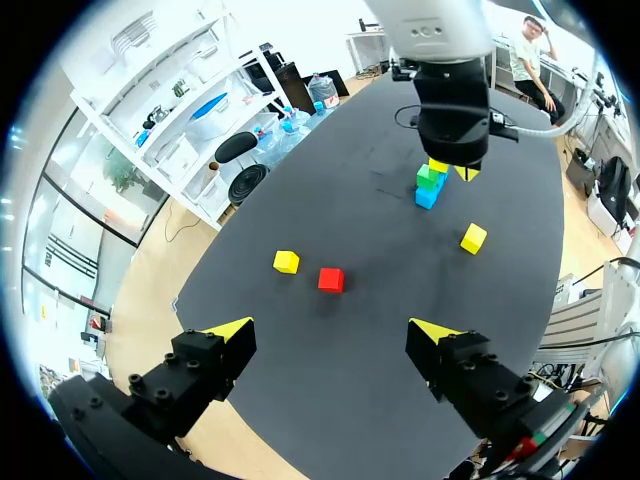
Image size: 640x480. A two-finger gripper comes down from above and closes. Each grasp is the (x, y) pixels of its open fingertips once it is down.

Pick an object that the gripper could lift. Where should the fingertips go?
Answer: [[458, 233], [484, 249]]

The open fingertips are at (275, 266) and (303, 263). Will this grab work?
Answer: Yes

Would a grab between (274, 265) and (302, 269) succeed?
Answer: Yes

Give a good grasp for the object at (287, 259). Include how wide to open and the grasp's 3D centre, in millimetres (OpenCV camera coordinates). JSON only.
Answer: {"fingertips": [[280, 278], [292, 249]], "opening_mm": 55, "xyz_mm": [-76, 35, 365]}

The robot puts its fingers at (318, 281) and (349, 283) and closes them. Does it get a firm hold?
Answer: Yes

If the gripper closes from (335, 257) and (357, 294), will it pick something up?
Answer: No

